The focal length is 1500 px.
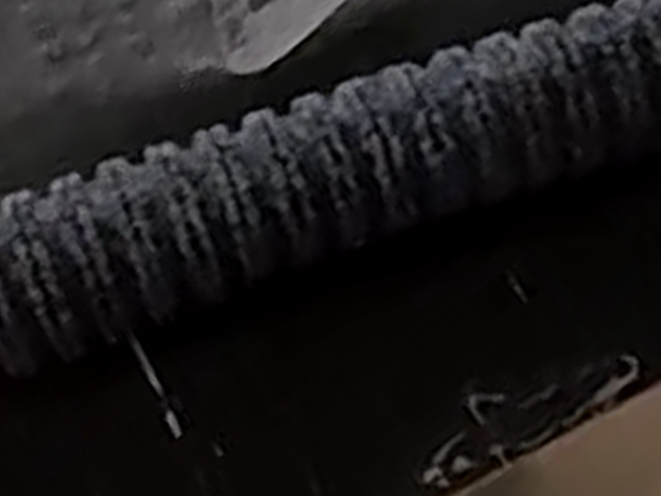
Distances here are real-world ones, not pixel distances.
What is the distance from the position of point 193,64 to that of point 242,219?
78mm

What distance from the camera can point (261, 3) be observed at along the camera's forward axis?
0.52m

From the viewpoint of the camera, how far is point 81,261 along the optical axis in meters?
0.45

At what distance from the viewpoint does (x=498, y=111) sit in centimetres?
46.5

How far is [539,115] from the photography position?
46.8 cm

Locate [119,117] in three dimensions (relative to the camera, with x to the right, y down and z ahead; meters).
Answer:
(-0.071, -0.044, 0.498)

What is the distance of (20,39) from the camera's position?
1.669 feet

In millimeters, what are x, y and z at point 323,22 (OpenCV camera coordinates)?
(-3, -77, 510)

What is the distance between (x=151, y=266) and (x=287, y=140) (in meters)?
0.06

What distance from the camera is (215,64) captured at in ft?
1.66

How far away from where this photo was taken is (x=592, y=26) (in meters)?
0.48

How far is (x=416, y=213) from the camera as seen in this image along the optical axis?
18.40 inches

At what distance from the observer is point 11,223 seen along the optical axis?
44.9cm

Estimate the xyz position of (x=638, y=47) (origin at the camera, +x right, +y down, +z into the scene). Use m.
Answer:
(0.097, -0.063, 0.475)
